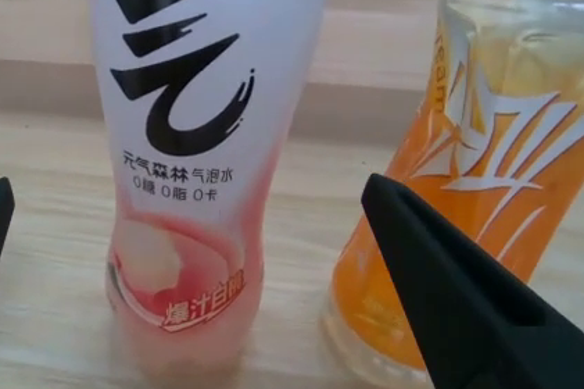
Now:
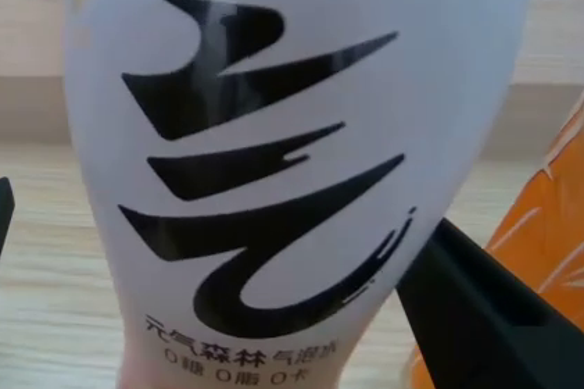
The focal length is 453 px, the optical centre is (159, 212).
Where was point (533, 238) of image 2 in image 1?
[402, 157]
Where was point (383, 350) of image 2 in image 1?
[323, 276]
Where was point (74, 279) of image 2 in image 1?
[84, 212]
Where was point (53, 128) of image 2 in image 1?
[77, 104]
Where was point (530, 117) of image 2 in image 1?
hidden
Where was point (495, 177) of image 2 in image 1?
hidden
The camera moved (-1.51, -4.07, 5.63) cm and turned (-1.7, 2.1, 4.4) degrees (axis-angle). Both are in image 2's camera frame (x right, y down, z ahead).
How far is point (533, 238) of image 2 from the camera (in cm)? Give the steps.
In image 1: (402, 157)
Lens distortion: small
Without the rotation = (402, 157) rotated by (1.7, -2.1, -4.4) degrees = (377, 127)
Disparity in x = 377 − 533 = -156 px
Pixels from centre = 377 − 159 = 218 px
Depth = (focal length × move right − pixels from centre × move ahead) ÷ disparity = (453 × (-1.51) − 218 × 5.63) ÷ (-156) = (-684.03 − 1227.34) ÷ (-156) = -1911.37 ÷ (-156) = 12.3 cm
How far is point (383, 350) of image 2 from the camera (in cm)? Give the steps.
In image 1: (323, 276)
Lens distortion: small
Without the rotation = (323, 276) rotated by (1.7, -2.1, -4.4) degrees = (308, 250)
Disparity in y = 250 − 350 = -100 px
Pixels from centre = 250 − 212 = 38 px
Depth = (focal length × move down − pixels from centre × move ahead) ÷ disparity = (453 × (-4.07) − 38 × 5.63) ÷ (-100) = (-1843.71 − 213.94) ÷ (-100) = -2057.65 ÷ (-100) = 20.6 cm
